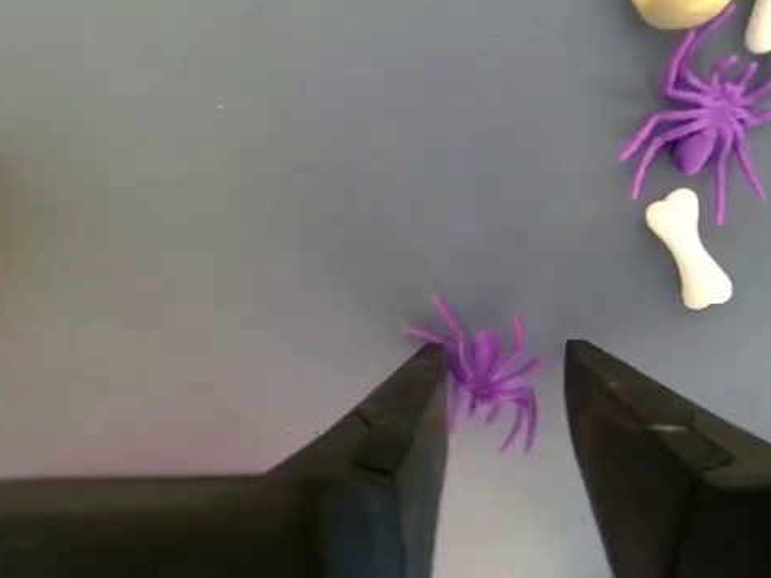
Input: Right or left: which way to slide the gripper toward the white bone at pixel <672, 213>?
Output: It's right for the white bone at pixel <672, 213>.
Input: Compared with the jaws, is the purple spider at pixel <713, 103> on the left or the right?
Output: My answer: right.
